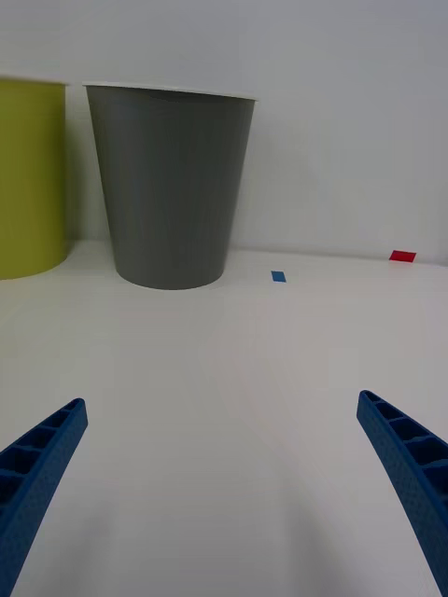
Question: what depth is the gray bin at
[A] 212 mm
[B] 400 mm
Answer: B

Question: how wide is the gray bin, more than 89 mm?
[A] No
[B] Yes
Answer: B

